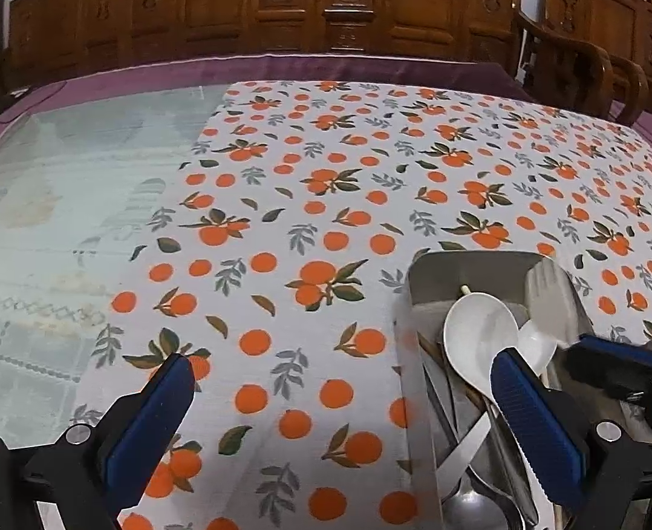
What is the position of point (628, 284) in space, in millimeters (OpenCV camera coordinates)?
(300, 23, 280)

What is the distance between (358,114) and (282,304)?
0.334 metres

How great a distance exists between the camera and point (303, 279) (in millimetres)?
288

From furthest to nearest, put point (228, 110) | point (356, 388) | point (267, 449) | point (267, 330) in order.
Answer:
point (228, 110)
point (267, 330)
point (356, 388)
point (267, 449)

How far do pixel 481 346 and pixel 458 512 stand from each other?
0.104 metres

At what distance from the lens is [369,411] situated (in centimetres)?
21.6

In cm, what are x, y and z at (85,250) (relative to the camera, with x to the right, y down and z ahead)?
(-23.8, -1.2, 31.2)

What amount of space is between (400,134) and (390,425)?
0.364 m

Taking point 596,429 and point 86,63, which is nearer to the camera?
point 596,429

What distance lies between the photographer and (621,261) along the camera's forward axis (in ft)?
0.986

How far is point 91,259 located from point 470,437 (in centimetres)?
34.4

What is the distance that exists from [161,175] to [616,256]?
513mm

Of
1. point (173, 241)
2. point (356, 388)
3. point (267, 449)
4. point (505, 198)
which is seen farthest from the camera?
point (505, 198)

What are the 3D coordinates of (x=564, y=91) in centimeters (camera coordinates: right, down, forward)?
(60.7, -44.2, 73.1)

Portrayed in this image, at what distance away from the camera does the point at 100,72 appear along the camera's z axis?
110.2 centimetres

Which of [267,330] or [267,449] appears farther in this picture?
[267,330]

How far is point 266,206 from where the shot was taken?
1.143 feet

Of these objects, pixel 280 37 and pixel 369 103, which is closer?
pixel 369 103

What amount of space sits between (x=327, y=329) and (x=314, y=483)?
0.108m

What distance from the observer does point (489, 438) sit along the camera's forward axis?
0.198m

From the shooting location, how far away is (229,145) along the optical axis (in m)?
0.428

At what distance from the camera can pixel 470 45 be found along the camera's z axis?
1019mm

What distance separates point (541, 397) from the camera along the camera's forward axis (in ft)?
0.262
